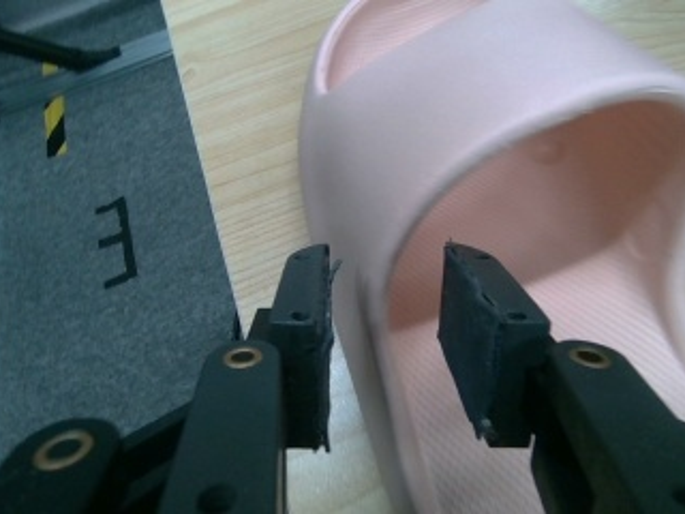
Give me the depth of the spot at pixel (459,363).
93 mm
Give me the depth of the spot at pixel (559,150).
165 mm
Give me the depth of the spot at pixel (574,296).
159 mm
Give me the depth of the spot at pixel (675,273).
157 mm
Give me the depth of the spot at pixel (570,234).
165 mm
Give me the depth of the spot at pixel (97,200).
1000 mm
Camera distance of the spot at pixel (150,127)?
1067 mm
